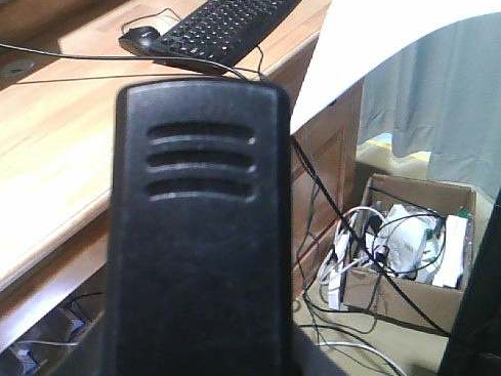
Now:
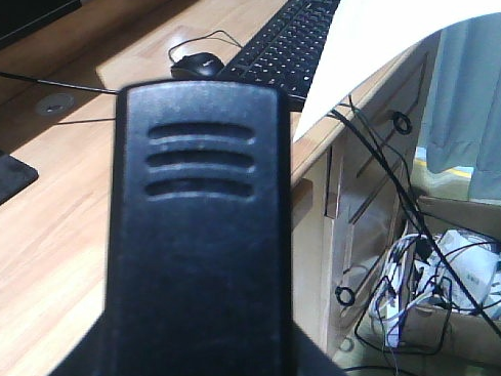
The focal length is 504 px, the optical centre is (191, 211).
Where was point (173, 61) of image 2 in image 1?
[123, 34]
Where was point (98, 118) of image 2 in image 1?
[51, 79]
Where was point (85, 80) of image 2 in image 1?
[47, 47]
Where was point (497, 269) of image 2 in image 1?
[427, 238]
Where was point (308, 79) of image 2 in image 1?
[226, 49]
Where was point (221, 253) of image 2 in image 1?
moved
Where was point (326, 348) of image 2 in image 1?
hidden
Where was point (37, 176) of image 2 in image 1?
out of view
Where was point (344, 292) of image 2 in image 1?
hidden
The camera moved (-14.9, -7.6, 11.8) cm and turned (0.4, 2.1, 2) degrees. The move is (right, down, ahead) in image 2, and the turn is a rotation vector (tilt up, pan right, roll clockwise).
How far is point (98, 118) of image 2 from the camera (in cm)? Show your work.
Match in image 1: (51, 79)
Lens distortion: small
Corrected for the turn = (51, 79) rotated by (-0.4, -2.1, -2) degrees = (27, 87)
Parallax in x = 27 - 98 = -71 px
Pixels from centre = 27 - 191 = -164 px
Depth = (focal length · move right - pixels from centre · move ahead) / parallax = (504 · (-14.9) - (-164) · 11.8) / (-71) = (-7509.6 - (-1935.2)) / (-71) = -5574.4 / (-71) = 78.5 cm
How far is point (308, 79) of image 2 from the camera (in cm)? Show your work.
Match in image 1: (226, 49)
Lens distortion: small
Corrected for the turn = (226, 49) rotated by (-0.4, -2.1, -2) degrees = (202, 52)
Parallax in x = 202 - 308 = -106 px
Pixels from centre = 202 - 191 = 11 px
Depth = (focal length · move right - pixels from centre · move ahead) / parallax = (504 · (-14.9) - 11 · 11.8) / (-106) = (-7509.6 - 129.8) / (-106) = -7639.4 / (-106) = 72.1 cm
